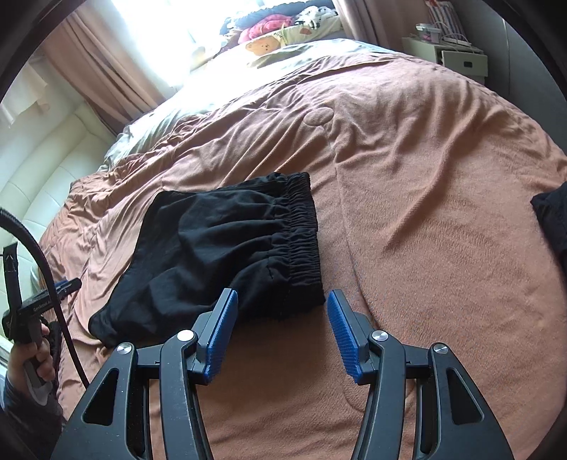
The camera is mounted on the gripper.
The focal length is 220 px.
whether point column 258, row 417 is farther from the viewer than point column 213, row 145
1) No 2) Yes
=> 1)
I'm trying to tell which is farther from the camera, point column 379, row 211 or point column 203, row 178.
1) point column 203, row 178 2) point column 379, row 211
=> 1)
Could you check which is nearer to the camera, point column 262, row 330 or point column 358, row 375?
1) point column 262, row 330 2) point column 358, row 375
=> 2)
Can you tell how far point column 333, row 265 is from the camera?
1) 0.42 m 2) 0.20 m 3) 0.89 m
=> 2)
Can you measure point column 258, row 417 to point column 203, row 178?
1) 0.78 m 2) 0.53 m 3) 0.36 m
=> 3)
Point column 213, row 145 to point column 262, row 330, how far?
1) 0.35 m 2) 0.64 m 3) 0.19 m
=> 1)
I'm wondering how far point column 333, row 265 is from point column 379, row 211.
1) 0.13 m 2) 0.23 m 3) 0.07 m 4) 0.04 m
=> 3)
